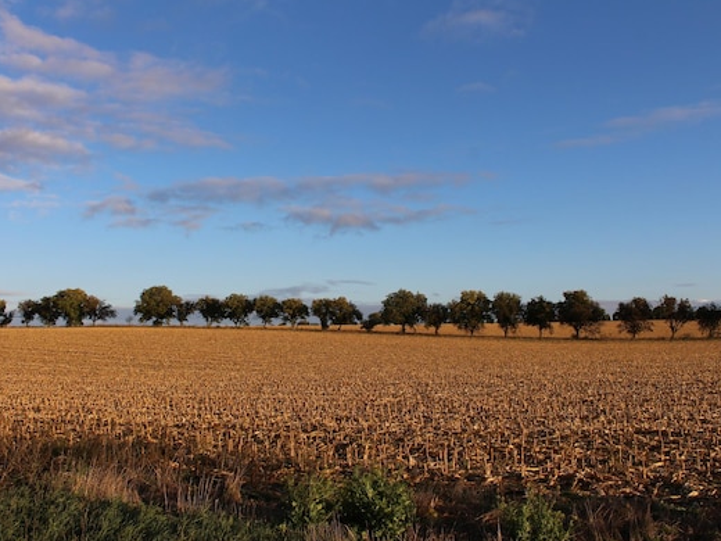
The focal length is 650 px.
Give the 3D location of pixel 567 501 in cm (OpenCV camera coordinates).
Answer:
(345, 384, 1084)

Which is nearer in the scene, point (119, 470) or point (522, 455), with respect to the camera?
point (119, 470)

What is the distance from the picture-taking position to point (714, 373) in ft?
126

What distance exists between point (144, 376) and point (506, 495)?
34.8 m

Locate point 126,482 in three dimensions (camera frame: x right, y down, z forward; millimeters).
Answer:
(-3580, 3243, 9938)

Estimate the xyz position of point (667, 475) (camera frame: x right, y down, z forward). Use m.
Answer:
(6.02, 4.01, 12.78)

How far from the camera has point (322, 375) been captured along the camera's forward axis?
41.7 meters

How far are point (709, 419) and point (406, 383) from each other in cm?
1728

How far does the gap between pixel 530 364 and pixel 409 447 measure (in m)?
36.0

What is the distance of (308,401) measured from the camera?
26385 mm

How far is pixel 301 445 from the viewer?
16304 mm

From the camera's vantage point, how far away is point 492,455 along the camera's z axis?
1487cm

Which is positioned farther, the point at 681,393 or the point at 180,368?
the point at 180,368

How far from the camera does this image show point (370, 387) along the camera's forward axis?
3283cm

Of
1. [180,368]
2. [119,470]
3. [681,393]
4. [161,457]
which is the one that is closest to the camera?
[119,470]

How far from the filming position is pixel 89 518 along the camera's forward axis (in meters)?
6.80

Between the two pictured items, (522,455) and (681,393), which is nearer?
(522,455)

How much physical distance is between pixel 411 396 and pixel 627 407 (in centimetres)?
904

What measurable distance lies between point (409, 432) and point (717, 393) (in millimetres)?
16632

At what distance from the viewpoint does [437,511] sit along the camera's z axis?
33.1 feet

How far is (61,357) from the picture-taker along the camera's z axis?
195 ft

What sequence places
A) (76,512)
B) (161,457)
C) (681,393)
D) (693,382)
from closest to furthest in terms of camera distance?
(76,512), (161,457), (681,393), (693,382)

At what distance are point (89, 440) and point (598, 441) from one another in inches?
484
